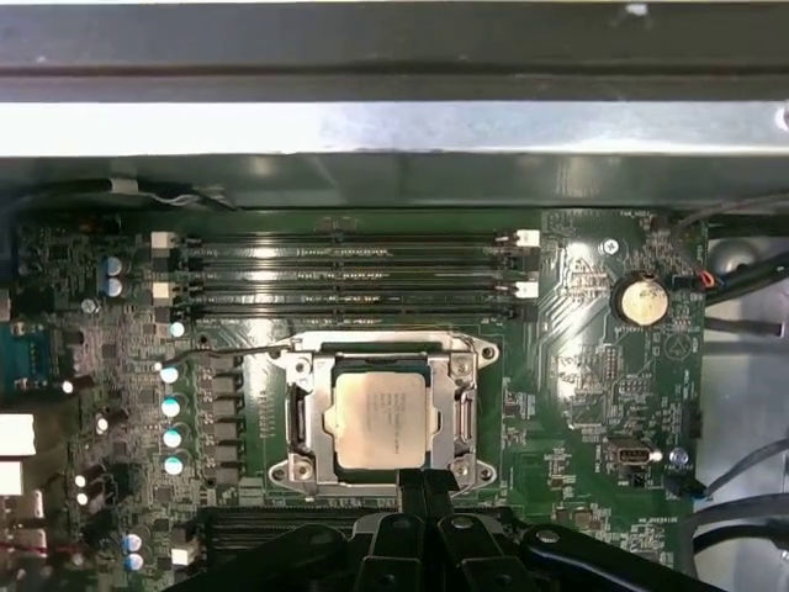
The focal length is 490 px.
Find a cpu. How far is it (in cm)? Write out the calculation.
Location: (382, 419)
Opposite edges: (323, 419), (427, 419)
Size in pixels = 427 − 323 = 104 px
Physical size ≈ 4.5 cm
Depth = focal length × physical size ÷ size in pixels = 490 × 4.5 ÷ 104 = 21.2 cm
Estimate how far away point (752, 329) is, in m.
0.232
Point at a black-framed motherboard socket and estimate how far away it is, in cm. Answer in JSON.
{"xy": [296, 424], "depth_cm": 21.7}
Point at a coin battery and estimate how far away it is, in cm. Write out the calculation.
Location: (640, 299)
Opposite edges: (610, 299), (670, 299)
Size in pixels = 670 − 610 = 60 px
Physical size ≈ 2.4 cm
Depth = focal length × physical size ÷ size in pixels = 490 × 2.4 ÷ 60 = 19.6 cm
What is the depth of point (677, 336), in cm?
21.8
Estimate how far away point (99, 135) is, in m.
0.064
